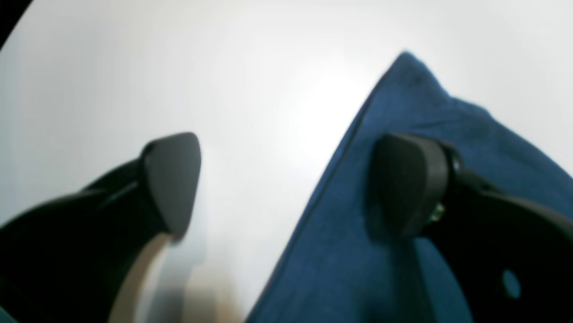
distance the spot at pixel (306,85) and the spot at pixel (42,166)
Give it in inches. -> Approximately 5.3 in.
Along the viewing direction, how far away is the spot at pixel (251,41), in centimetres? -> The camera is 12.3 cm from the spot at pixel (251,41).
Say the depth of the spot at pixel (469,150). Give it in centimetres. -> 11.6 cm or so.
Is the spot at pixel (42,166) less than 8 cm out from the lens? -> No
